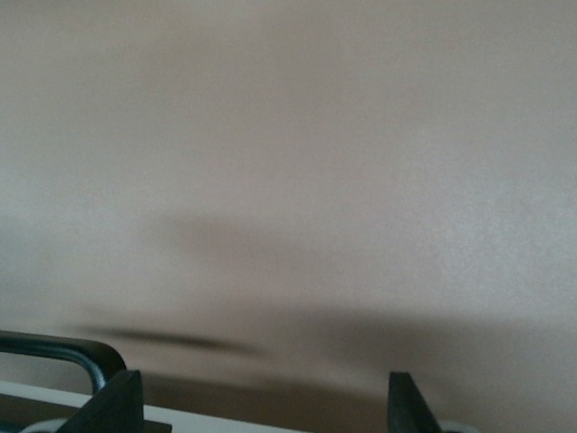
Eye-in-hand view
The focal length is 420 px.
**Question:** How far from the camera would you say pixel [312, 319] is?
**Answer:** 287mm

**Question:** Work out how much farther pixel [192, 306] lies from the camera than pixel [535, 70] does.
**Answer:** 66mm

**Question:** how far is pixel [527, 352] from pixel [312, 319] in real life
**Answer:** 133mm

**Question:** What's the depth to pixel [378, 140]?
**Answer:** 288mm

